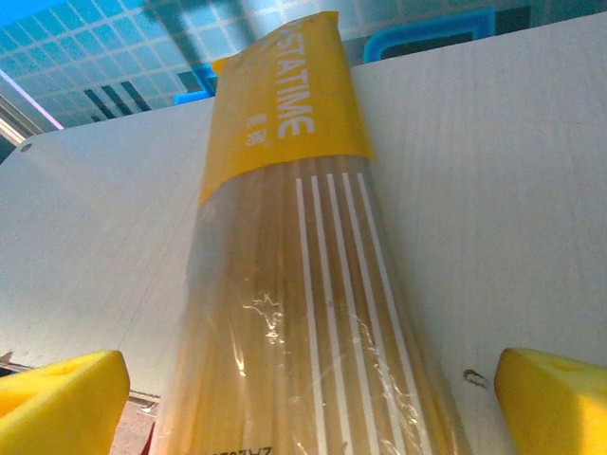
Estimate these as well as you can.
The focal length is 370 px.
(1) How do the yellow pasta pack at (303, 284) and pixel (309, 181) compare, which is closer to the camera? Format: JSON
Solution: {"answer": "yellow pasta pack at (303, 284)"}
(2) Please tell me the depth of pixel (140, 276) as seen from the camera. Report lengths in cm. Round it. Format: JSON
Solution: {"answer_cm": 18}
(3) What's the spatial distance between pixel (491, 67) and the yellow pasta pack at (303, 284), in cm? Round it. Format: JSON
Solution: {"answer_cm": 14}
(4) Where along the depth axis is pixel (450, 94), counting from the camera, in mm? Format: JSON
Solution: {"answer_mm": 177}
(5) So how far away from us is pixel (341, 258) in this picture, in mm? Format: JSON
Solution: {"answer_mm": 123}
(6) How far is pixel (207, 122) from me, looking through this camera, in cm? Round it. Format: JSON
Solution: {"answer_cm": 25}
